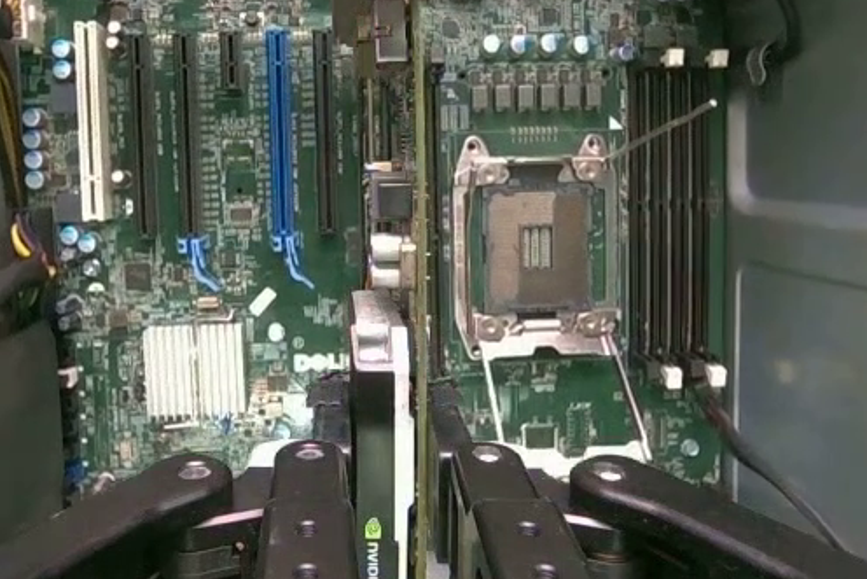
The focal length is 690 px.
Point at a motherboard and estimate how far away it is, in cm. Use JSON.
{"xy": [219, 160], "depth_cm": 31.0}
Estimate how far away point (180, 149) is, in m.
0.307
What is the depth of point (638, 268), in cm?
31.9
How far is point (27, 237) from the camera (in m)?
0.275
